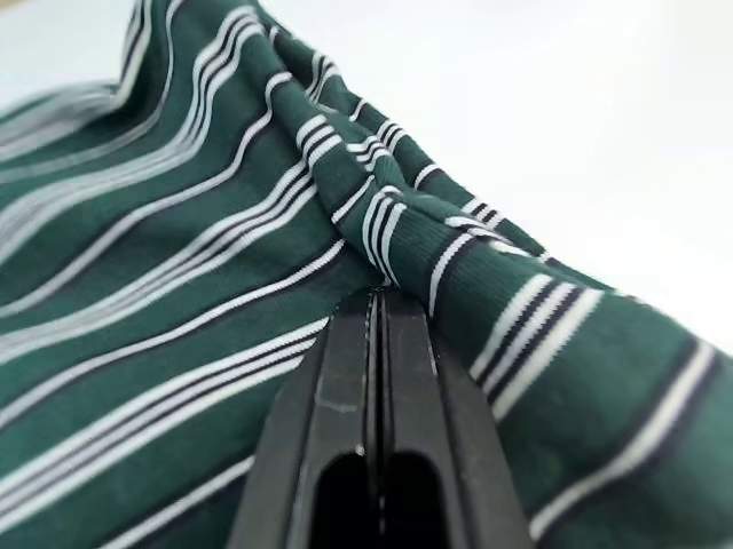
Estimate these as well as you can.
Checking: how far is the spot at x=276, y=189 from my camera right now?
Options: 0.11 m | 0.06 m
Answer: 0.11 m
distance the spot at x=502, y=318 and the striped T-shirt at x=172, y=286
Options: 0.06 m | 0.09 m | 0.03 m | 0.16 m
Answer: 0.09 m
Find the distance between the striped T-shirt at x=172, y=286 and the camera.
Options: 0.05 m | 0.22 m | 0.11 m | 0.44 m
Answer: 0.11 m
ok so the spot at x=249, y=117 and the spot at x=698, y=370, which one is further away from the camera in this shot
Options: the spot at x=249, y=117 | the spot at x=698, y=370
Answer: the spot at x=249, y=117
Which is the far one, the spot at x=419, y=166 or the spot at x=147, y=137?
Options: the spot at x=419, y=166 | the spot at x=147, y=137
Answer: the spot at x=147, y=137
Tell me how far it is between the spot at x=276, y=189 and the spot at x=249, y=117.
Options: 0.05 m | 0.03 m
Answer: 0.03 m
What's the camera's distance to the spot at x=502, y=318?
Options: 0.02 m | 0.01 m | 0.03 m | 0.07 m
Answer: 0.07 m
